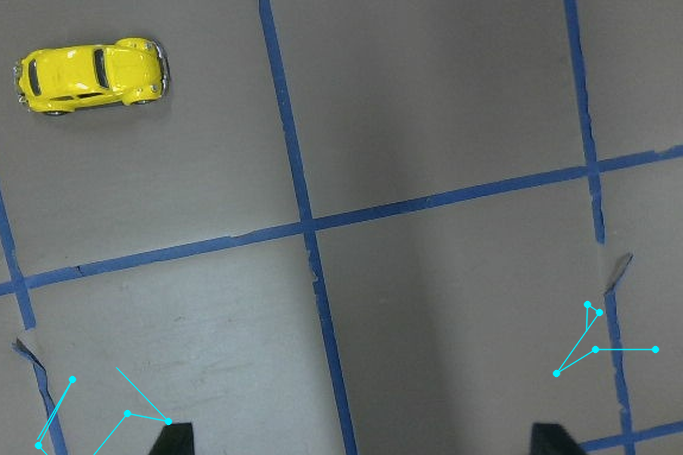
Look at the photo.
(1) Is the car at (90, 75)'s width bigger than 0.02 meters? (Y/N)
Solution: Y.
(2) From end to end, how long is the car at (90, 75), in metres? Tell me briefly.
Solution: Around 0.12 meters, longest side.
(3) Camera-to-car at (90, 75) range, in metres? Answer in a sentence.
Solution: The depth is 0.41 meters.
